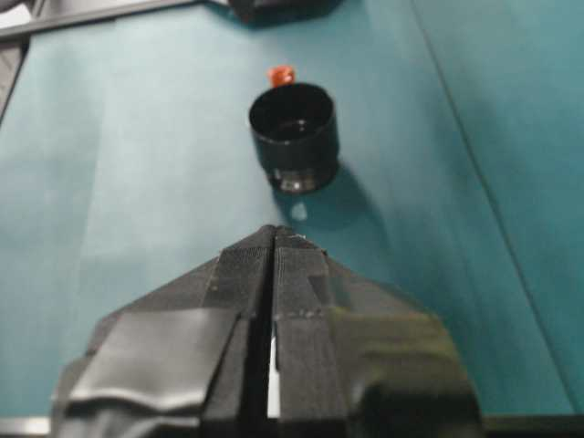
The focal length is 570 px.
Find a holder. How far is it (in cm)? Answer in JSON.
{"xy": [294, 128], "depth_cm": 51.3}
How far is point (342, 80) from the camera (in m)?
0.575
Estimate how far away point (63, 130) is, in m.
0.586
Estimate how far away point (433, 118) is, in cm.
52.5
